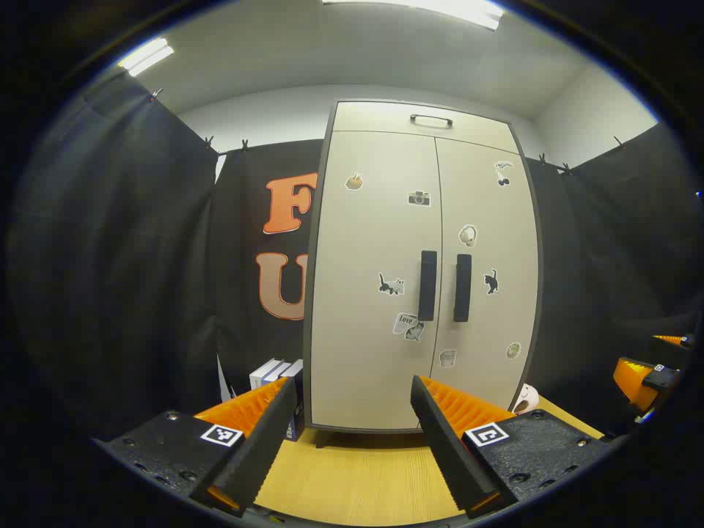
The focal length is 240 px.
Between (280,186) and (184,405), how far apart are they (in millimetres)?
1242

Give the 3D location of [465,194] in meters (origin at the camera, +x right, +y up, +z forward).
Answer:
(0.254, 0.178, 0.464)

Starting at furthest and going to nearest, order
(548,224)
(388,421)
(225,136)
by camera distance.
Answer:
(225,136) → (548,224) → (388,421)

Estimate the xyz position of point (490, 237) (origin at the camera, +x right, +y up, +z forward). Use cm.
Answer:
(30.4, 6.6, 45.1)

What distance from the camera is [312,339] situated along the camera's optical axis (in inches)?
18.00

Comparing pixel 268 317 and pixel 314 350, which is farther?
pixel 268 317

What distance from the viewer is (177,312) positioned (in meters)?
0.751

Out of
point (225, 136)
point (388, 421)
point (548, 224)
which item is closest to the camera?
point (388, 421)

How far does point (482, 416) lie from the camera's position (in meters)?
0.079

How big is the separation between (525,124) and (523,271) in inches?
54.58

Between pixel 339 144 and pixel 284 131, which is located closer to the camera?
pixel 339 144

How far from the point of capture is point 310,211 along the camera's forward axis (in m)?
0.980

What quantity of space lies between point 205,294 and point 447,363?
1032 mm

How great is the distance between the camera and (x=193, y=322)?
2.757 feet

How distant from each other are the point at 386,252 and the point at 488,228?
242 mm

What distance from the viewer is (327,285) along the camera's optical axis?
0.463 metres

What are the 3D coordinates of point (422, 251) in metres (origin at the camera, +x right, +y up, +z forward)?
(0.132, 0.026, 0.423)

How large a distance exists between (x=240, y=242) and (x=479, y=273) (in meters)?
0.967

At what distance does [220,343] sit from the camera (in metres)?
0.964

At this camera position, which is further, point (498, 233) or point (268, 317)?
point (268, 317)

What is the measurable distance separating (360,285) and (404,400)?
32.0cm

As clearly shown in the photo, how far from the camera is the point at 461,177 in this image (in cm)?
46.8

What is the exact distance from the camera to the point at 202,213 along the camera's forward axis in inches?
36.63
